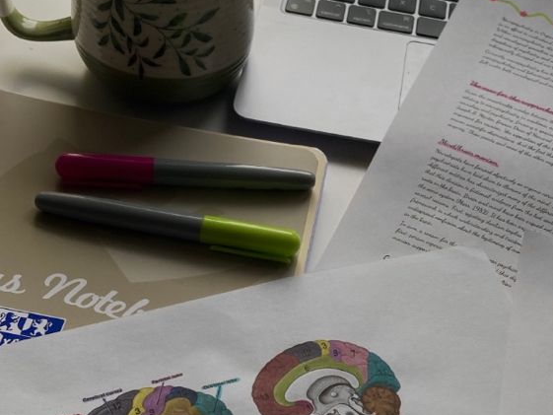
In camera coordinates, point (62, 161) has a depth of 791 mm.
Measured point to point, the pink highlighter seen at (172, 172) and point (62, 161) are 55 mm apart.
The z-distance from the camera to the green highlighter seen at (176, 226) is 775 mm.
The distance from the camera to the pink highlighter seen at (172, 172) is 794 mm.
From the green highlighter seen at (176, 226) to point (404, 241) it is 114 mm.
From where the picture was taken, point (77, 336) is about 737 mm away.
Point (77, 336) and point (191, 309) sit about 55 mm from each other.
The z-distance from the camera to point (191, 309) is 752 mm.
